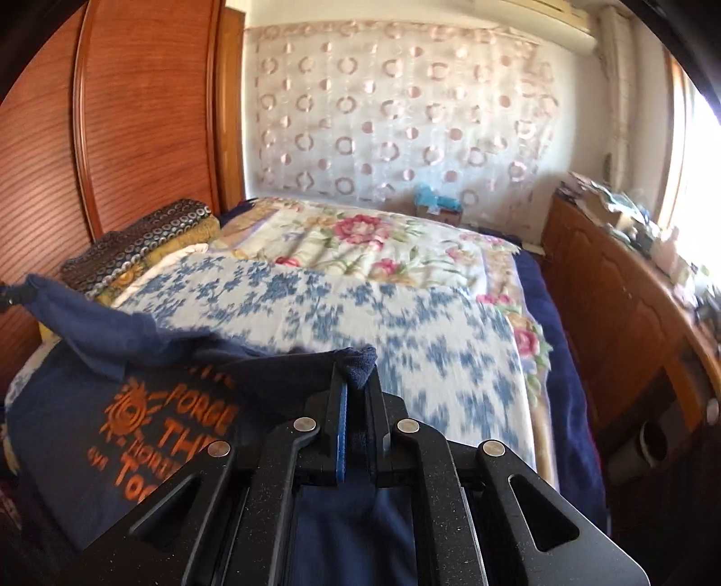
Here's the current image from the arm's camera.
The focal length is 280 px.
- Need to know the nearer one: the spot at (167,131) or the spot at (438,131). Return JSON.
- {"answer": "spot at (167,131)"}
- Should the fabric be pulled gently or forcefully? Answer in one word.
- Gently
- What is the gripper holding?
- A dark blue garment
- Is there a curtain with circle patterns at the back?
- Yes, a pale curtain with circle patterns hangs at the back.
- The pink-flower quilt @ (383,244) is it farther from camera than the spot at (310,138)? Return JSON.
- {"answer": false}
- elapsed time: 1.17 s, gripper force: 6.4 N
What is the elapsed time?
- The elapsed time is 1.17 s.
